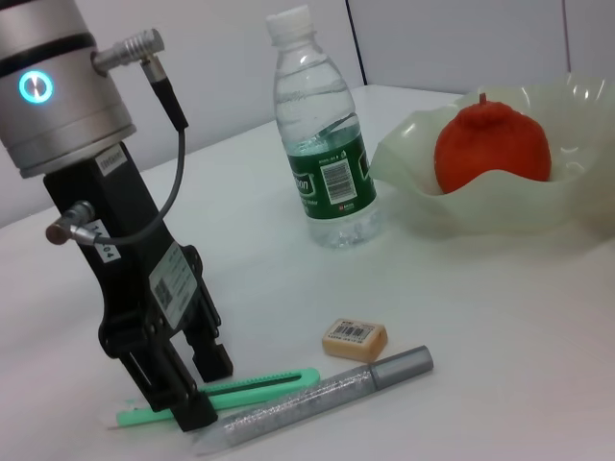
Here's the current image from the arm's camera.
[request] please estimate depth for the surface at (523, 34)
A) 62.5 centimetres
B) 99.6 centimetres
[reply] A
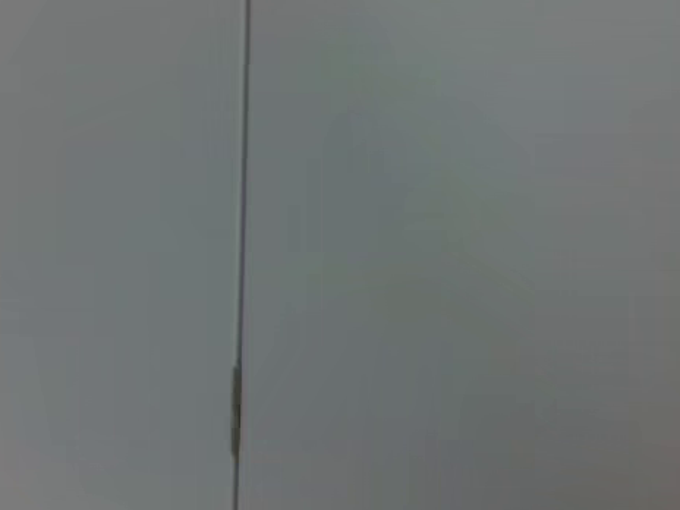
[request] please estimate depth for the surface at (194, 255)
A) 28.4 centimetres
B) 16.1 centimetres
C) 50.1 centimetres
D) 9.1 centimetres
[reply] C
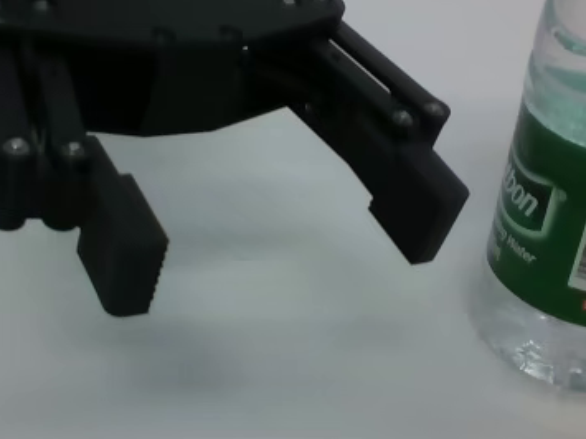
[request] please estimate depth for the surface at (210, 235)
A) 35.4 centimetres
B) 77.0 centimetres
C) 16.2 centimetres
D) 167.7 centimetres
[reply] A
